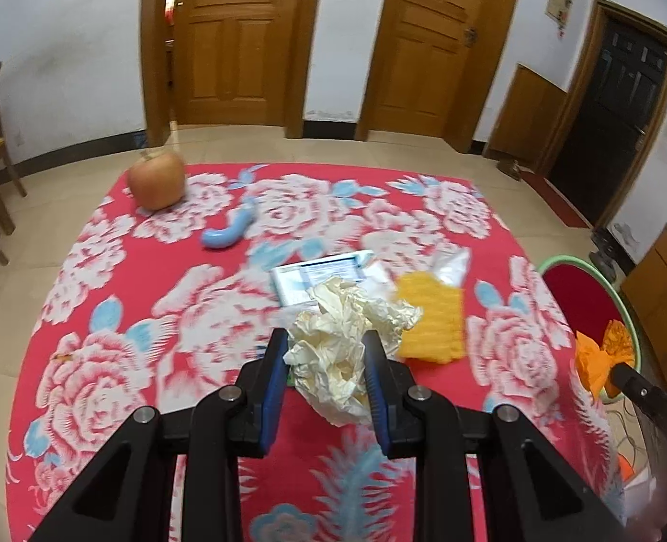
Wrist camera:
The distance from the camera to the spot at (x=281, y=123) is 1.80m.
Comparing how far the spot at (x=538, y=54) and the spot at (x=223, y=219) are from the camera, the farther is the spot at (x=538, y=54).
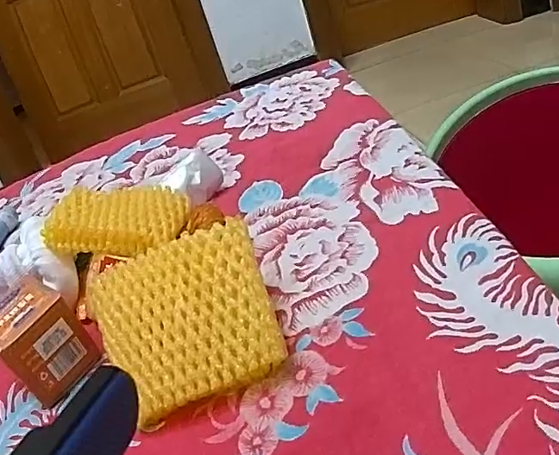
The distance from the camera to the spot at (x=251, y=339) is 0.22m.
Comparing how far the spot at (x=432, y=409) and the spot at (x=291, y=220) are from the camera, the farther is the spot at (x=291, y=220).
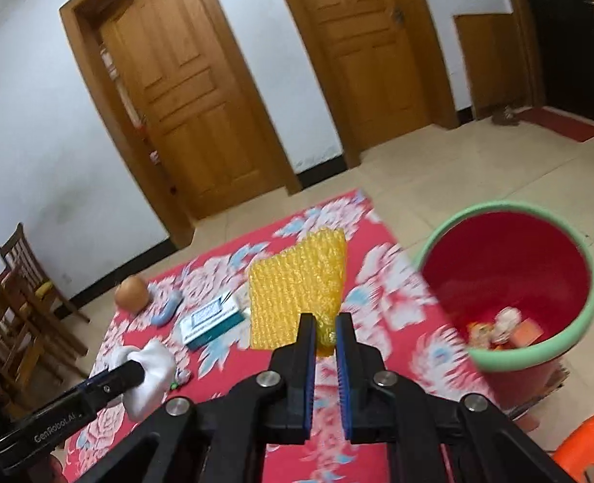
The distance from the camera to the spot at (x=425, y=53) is 1.73m.
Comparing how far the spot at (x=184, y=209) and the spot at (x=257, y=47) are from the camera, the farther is the spot at (x=184, y=209).
